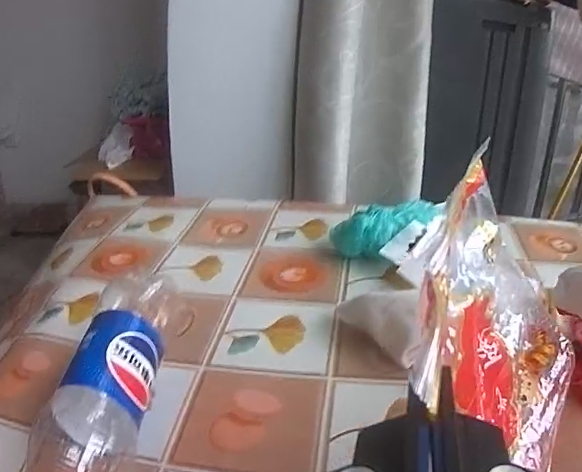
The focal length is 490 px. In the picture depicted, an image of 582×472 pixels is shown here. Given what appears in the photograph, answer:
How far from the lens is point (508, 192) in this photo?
102.8cm

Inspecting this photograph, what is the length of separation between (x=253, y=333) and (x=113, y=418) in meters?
0.164

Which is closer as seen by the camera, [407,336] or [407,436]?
[407,436]

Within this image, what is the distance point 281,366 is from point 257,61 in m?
0.755

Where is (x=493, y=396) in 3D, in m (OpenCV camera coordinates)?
(0.057, 0.047, 0.124)

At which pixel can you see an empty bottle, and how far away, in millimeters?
(107, 401), 261 millimeters

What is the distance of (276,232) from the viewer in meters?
0.566

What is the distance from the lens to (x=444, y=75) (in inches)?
36.91

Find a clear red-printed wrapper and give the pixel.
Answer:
(484, 338)

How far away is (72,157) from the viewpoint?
181.8cm

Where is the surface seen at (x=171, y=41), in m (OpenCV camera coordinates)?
(-0.282, -0.420, 0.980)

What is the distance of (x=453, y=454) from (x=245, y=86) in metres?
0.983

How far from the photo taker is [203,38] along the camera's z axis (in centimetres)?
96.4

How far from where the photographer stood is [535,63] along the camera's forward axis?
0.892 m

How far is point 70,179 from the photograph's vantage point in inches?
54.38

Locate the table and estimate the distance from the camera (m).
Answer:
(280, 393), 0.337 m

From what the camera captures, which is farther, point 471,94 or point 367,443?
point 471,94

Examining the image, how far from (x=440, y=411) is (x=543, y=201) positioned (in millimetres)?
1656

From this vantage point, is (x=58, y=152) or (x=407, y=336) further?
(x=58, y=152)

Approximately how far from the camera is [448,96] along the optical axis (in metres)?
0.955
